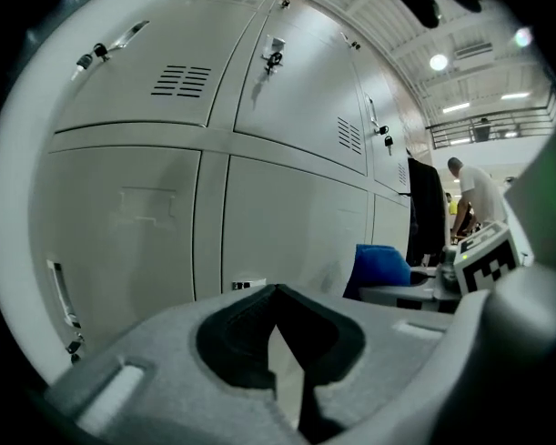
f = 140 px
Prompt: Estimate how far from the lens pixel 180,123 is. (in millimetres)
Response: 115 millimetres

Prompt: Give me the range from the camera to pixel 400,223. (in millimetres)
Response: 338 millimetres

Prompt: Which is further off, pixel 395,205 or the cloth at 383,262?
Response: pixel 395,205

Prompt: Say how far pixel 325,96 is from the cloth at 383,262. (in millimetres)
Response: 296 millimetres

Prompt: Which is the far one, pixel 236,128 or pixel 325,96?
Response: pixel 325,96

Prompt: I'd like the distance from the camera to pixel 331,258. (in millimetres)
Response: 215 millimetres

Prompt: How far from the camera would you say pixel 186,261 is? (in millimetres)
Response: 130 millimetres

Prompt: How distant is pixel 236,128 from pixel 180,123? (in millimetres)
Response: 65 millimetres

